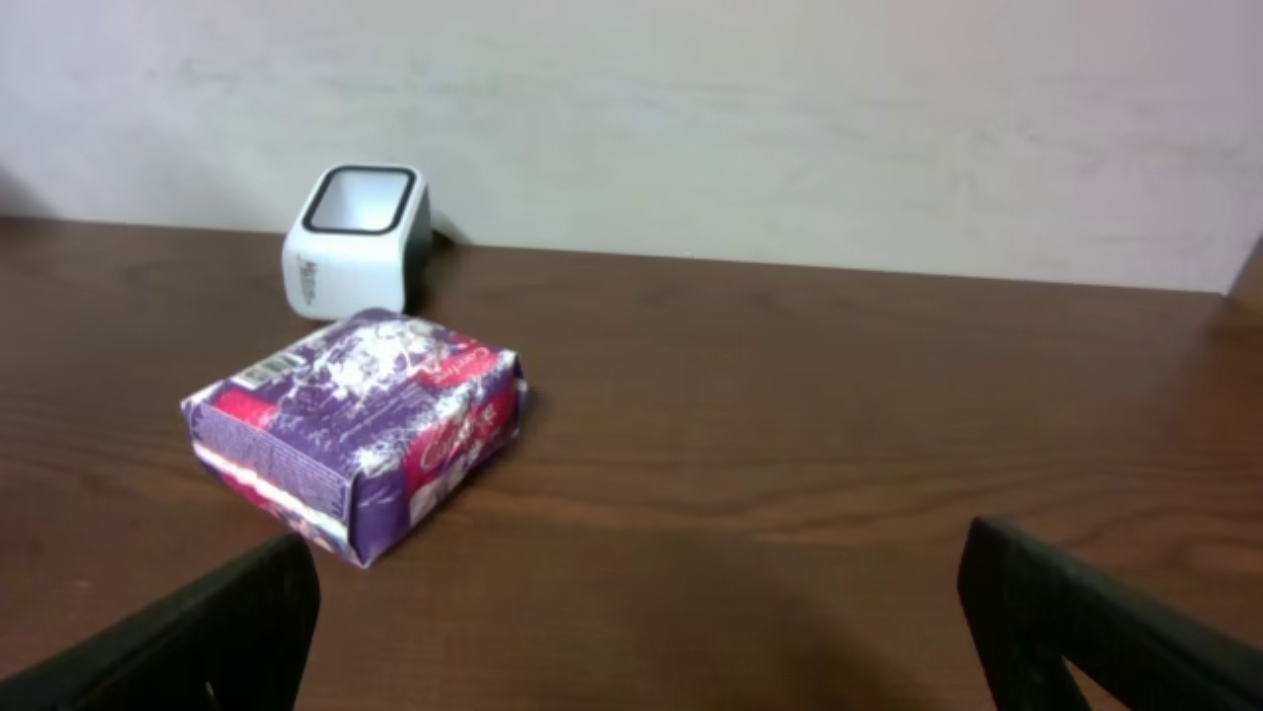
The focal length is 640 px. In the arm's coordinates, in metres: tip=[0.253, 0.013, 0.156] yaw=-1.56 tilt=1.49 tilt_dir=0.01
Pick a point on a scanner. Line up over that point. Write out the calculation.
Scanner: pixel (358, 237)
Spot straight below the gripper: below the image
Gap right in the image ≈ -0.190 m
Gap up in the image ≈ 0.371 m
Image right, in the arm's axes = (cos(yaw), sin(yaw)) = (cos(-1.56), sin(-1.56)) = (0.011, -1.000)
Image up, in the arm's axes = (-sin(yaw), cos(yaw)) = (1.000, 0.011)
Move = gap right × image right + gap up × image up = -0.190 × (0.011, -1.000) + 0.371 × (1.000, 0.011) = (0.369, 0.194) m
New position = tip + move = (0.253, 0.013) + (0.369, 0.194) = (0.622, 0.207) m
Distance to move = √(0.369² + 0.194²) = 0.417 m
Lined up to begin with (within 0.02 m)? 0.417 ≥ 0.02, so no
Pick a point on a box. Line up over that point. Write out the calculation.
Box: pixel (358, 445)
Spot straight below the gripper: below the image
Gap right in the image ≈ -0.113 m
Gap up in the image ≈ 0.155 m
Image right, in the arm's axes = (cos(yaw), sin(yaw)) = (cos(-1.56), sin(-1.56)) = (0.011, -1.000)
Image up, in the arm's axes = (-sin(yaw), cos(yaw)) = (1.000, 0.011)
Move = gap right × image right + gap up × image up = -0.113 × (0.011, -1.000) + 0.155 × (1.000, 0.011) = (0.154, 0.115) m
New position = tip + move = (0.253, 0.013) + (0.154, 0.115) = (0.407, 0.128) m
Distance to move = √(0.154² + 0.115²) = 0.192 m
Lined up to begin with (within 0.02 m)? 0.192 ≥ 0.02, so no
